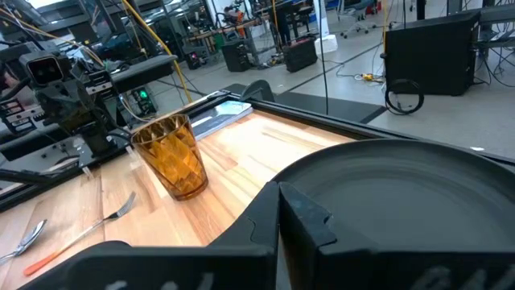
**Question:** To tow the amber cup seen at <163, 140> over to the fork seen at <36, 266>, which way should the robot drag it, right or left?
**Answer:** left

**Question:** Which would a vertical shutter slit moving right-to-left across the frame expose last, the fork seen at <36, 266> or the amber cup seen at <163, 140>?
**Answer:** the fork

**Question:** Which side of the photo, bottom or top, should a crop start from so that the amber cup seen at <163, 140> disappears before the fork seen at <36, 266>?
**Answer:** top

